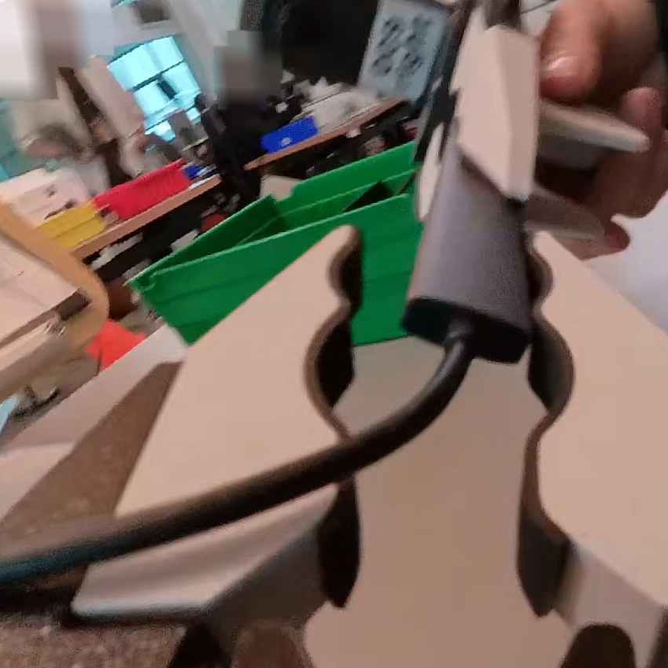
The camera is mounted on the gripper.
Input: How far into the scene is point 315,329, counting from the camera?
Output: 10.3 cm.
Input: What depth does the camera see point 630,415 at?
Output: 8.1 cm.
Input: Is point 420,43 nearer to the point the photo was taken from than point 180,580?
Output: No.
